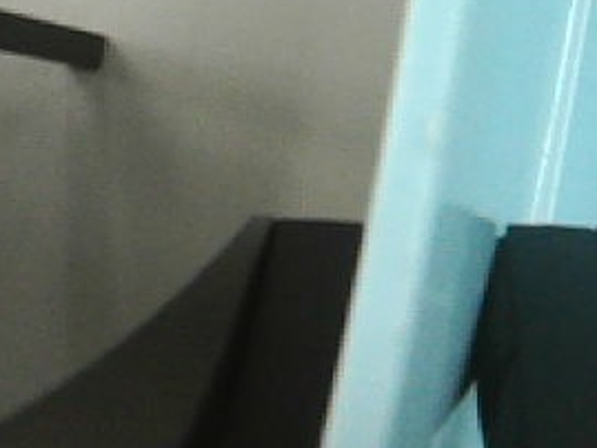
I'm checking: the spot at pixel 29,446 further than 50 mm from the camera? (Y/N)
Y
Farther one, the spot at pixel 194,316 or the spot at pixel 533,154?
spot at pixel 533,154
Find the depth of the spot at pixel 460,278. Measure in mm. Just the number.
97
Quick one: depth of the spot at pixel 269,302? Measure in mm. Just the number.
104
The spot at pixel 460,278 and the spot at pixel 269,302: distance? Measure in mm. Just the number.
19
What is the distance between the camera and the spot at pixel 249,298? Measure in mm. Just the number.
103
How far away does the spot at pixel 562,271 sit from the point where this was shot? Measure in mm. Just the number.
105
